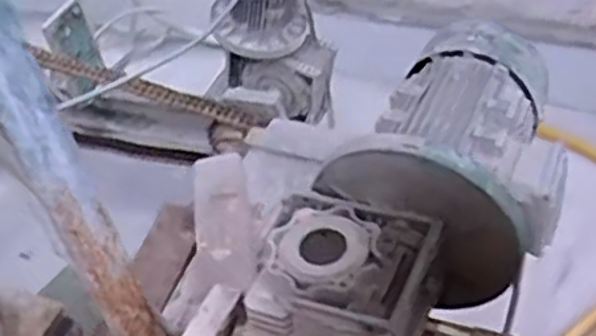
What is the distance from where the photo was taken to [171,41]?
2.425 metres

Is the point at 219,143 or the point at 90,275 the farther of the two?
the point at 219,143

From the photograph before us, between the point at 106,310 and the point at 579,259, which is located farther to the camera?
the point at 579,259

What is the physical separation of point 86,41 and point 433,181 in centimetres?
146.0

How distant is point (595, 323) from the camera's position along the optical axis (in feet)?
5.097

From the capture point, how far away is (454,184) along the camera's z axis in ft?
2.144

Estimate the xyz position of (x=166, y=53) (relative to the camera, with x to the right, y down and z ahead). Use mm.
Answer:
(-389, -338, 2454)

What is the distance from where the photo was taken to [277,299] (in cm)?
66.0

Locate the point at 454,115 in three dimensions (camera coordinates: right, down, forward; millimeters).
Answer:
(143, -48, 737)

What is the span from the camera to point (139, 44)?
2.474m

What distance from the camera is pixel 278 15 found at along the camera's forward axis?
1601 millimetres

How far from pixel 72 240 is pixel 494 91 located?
40.4cm

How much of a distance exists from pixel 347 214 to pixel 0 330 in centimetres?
40.9

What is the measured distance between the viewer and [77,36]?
1.928 metres

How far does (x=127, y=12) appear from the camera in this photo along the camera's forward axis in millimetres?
2414

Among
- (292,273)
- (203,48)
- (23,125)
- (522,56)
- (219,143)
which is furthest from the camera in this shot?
(203,48)

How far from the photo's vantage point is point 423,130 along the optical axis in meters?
0.735

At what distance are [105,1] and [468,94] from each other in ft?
6.111

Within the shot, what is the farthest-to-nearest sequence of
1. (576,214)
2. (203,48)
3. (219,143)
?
(203,48)
(576,214)
(219,143)

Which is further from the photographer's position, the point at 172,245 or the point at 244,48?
the point at 244,48

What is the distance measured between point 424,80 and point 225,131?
0.837m

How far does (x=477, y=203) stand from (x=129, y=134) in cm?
146.4

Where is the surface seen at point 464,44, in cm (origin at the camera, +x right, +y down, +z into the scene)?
(16.6, -12.3, 80.8)
